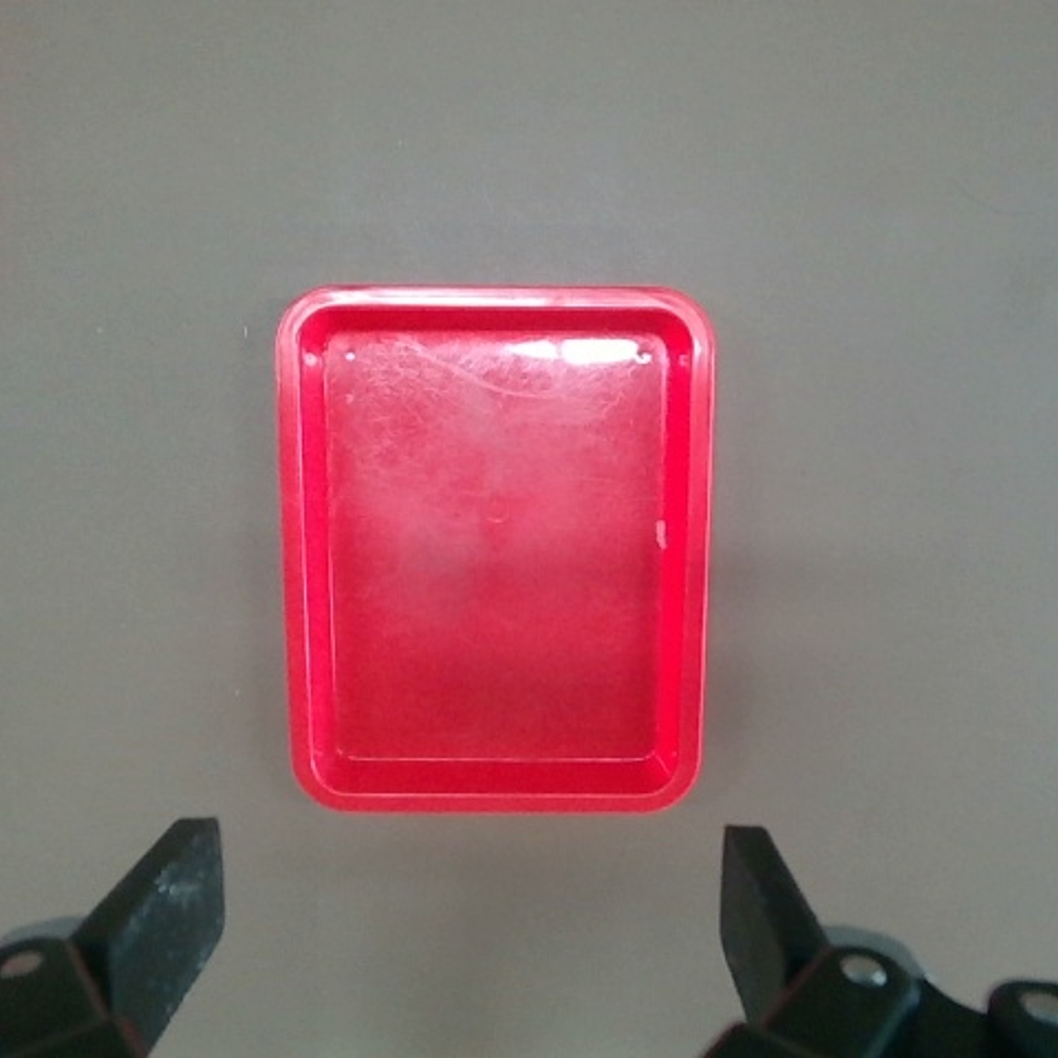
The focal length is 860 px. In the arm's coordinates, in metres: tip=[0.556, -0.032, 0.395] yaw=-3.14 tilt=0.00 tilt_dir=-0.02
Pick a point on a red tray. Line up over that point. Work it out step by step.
Red tray: pixel (488, 576)
Spot straight below the gripper: (515, 553)
Offset right in the picture ≈ -0.018 m
Offset up in the picture ≈ -0.015 m
Picture right, in the arm's axes = (cos(yaw), sin(yaw)) = (cos(-3.14), sin(-3.14)) = (-1.000, -0.002)
Picture up, in the arm's axes = (-sin(yaw), cos(yaw)) = (0.002, -1.000)
Move = offset right × picture right + offset up × picture up = -0.018 × (-1.000, -0.002) + (-0.015) × (0.002, -1.000) = (0.018, 0.015) m
Target = tip + move = (0.556, -0.032) + (0.018, 0.015) = (0.574, -0.017) m
Distance to move = √(0.018² + 0.015²) = 0.023 m
Lined up before moving (within 0.02 m)? 0.023 ≥ 0.02, so no
